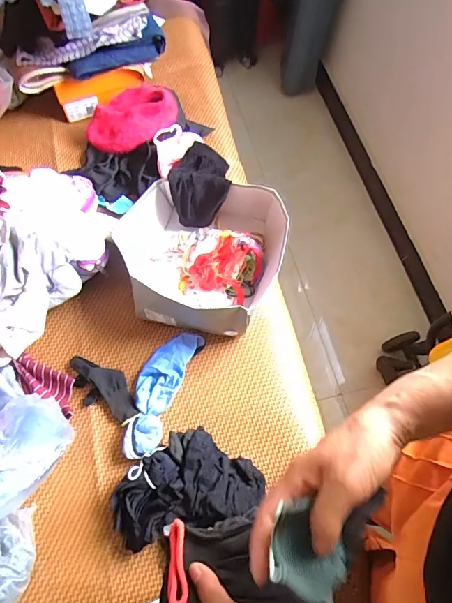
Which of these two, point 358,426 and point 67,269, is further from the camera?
point 67,269

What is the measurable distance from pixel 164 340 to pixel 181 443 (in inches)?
7.93

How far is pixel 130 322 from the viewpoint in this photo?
80.0 centimetres

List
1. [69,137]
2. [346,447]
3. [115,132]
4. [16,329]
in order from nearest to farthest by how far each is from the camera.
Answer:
[346,447] → [16,329] → [115,132] → [69,137]

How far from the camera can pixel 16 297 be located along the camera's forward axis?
0.715 meters

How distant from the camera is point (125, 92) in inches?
39.79

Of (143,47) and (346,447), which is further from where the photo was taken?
(143,47)

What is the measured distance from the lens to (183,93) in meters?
1.102

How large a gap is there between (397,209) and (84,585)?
1.511 m

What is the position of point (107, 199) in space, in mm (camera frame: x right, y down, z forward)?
(-279, -240, 929)

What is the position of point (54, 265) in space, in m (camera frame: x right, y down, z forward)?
(-0.320, -0.067, 0.740)

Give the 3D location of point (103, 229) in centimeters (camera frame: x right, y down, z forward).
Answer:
(-25.2, -14.9, 81.5)

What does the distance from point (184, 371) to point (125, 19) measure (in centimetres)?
85.1

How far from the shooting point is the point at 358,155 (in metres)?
1.829

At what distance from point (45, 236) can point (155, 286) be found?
22.9cm

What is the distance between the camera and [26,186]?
0.787 m

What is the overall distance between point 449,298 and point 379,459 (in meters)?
1.427

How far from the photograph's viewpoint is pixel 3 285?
0.697 meters

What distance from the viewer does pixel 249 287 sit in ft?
2.656

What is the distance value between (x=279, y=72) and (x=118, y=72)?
4.529 ft

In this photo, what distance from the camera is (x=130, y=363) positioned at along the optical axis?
76.1 centimetres

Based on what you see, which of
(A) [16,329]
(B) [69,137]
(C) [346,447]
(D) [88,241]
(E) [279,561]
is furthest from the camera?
(B) [69,137]

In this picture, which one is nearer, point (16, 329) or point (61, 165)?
point (16, 329)
